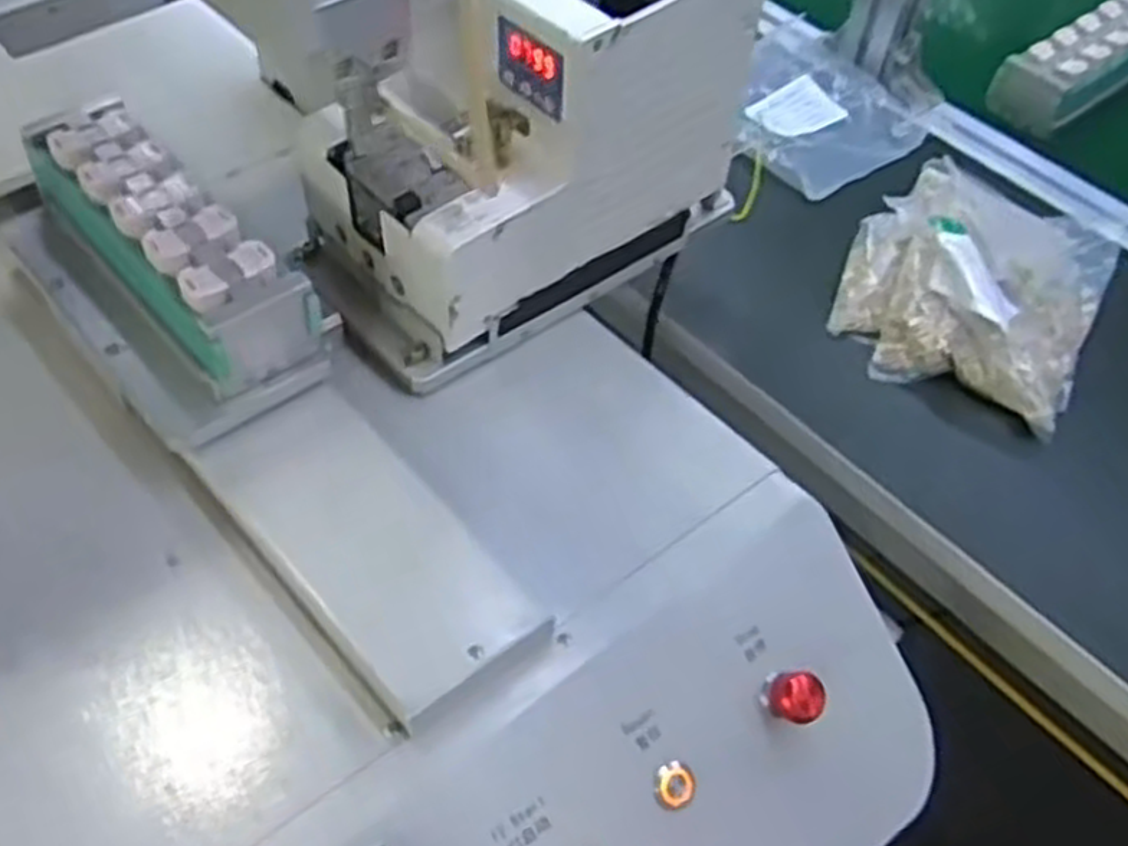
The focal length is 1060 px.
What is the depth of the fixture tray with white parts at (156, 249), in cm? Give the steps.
Opposite edges: (59, 117), (292, 371)
Real span ≈ 17.0 cm
Span in pixels = √((292 − 59)² + (371 − 117)²) = 345 px
Distance from the camera = focal length × real span ÷ span in pixels = 1060 × 17.0 ÷ 345 = 52.2 cm
